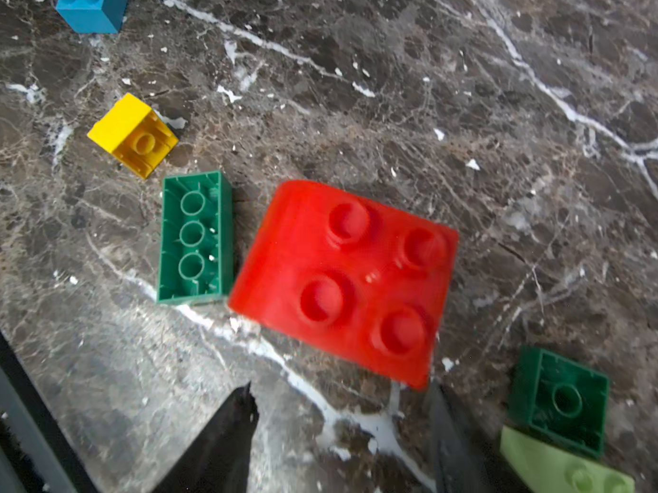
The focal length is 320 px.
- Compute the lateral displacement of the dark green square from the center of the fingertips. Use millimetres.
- 100 millimeters to the right
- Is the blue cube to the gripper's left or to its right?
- left
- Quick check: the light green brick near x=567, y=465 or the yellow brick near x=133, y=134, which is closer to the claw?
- the light green brick
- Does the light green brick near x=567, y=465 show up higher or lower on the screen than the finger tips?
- lower
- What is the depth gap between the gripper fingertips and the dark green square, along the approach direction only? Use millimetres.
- around 35 millimeters
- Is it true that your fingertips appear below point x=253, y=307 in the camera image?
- yes
